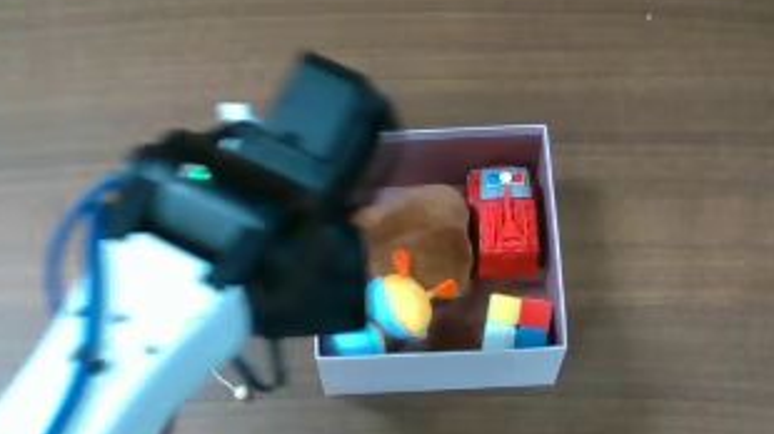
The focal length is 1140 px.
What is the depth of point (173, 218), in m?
0.474
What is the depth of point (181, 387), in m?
0.483
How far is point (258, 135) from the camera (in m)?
0.545
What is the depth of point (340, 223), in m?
0.667
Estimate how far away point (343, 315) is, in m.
0.664
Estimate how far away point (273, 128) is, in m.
0.545
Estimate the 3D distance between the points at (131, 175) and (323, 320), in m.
0.200
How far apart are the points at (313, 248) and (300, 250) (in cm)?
1.7
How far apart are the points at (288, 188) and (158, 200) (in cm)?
5.4
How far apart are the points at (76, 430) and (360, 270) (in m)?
0.280
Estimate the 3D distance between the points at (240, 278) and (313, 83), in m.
0.124
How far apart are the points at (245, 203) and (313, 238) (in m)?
0.043
